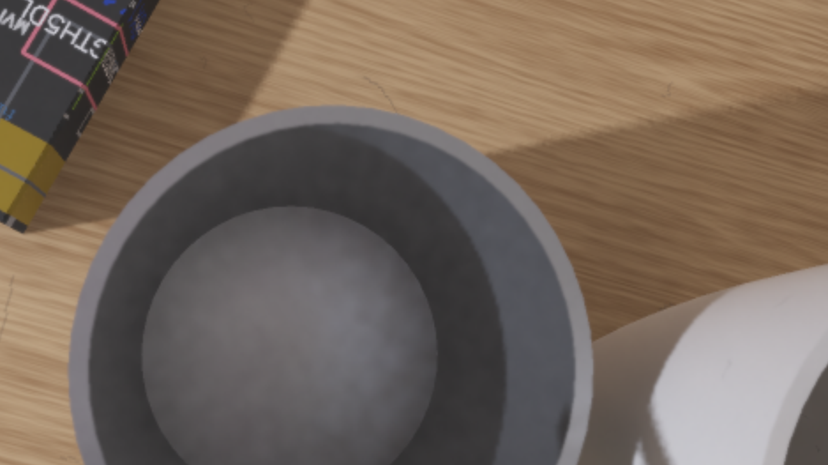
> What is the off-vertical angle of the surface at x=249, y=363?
90 deg
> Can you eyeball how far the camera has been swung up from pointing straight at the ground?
14 deg
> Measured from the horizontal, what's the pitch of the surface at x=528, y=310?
89 deg
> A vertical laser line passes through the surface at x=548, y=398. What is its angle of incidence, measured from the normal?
90 deg
